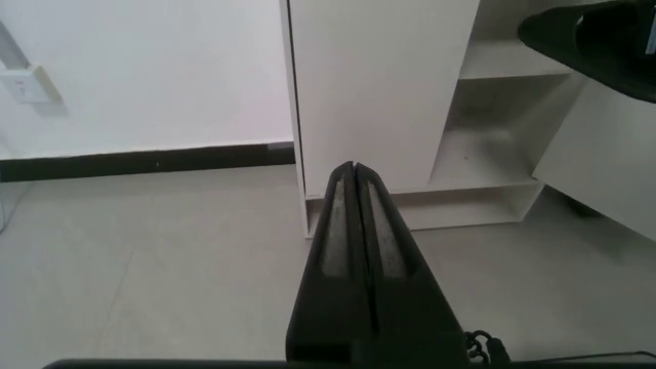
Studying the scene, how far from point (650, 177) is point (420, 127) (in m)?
0.298

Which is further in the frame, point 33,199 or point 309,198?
point 33,199

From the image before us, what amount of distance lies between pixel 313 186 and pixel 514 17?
43.9 cm

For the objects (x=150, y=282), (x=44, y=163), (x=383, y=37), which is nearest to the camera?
(x=383, y=37)

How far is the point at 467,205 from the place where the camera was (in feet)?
2.042

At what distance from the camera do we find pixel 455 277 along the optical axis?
0.549 m

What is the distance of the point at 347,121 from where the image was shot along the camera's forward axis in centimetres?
42.5

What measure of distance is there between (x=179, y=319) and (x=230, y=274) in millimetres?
97

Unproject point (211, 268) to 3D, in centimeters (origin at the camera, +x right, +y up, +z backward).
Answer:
(-19.1, -13.2, -56.0)

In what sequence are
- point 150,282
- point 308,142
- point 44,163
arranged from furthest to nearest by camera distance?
point 44,163 > point 150,282 > point 308,142

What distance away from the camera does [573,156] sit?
0.473 metres

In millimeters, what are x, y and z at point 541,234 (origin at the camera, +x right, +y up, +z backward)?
(394, -82, -605)

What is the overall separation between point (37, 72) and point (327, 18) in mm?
519

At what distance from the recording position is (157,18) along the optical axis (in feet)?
1.708

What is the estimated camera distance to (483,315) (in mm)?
505

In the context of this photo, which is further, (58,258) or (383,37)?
(58,258)

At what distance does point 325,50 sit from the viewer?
36.1 centimetres

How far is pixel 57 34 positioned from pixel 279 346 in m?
0.590

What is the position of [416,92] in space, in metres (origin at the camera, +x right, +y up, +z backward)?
(0.111, 0.118, -0.409)

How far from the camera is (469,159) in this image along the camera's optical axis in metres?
0.568

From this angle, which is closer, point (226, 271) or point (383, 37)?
point (383, 37)

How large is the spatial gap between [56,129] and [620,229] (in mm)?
1073

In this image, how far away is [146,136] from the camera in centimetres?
65.2
